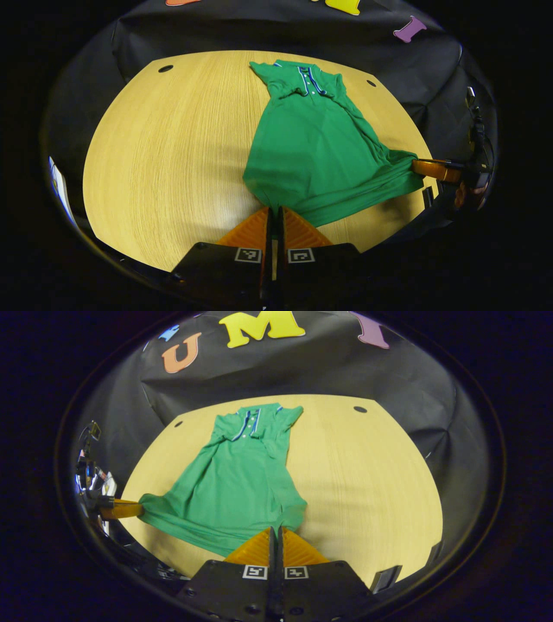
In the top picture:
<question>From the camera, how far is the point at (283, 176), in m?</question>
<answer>0.16</answer>
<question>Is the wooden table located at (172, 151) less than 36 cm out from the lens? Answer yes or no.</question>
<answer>Yes.</answer>
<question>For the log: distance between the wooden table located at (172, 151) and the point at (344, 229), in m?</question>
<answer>0.29</answer>
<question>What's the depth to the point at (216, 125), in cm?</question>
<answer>20</answer>
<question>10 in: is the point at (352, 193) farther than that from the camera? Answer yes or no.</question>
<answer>No.</answer>
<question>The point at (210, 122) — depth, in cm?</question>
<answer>20</answer>
